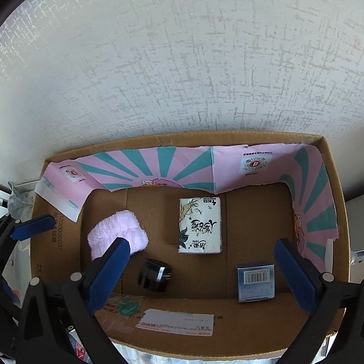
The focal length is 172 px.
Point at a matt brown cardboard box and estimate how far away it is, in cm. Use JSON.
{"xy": [337, 213], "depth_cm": 9.8}
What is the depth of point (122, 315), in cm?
11.9
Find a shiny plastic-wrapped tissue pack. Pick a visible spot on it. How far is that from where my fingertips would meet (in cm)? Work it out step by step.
Where the fingertips would meet: pixel (202, 238), depth ~ 12.9 cm
Shiny plastic-wrapped tissue pack: pixel (201, 224), depth ~ 18.3 cm
Ahead = object depth - fingertip depth = 18.3 - 12.9 = 5.4 cm
Right of the fingertips ~ -0.1 cm
Down from the fingertips ~ 0.0 cm
Distance = sqrt(ahead**2 + right**2 + down**2) = sqrt(5.4**2 + (-0.1)**2 + 0.0**2) = 5.4 cm
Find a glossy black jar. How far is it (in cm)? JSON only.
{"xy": [154, 276], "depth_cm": 16.6}
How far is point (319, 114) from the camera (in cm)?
11.4
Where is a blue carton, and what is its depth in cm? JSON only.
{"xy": [256, 281], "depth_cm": 14.4}
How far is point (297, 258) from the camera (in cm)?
7.6
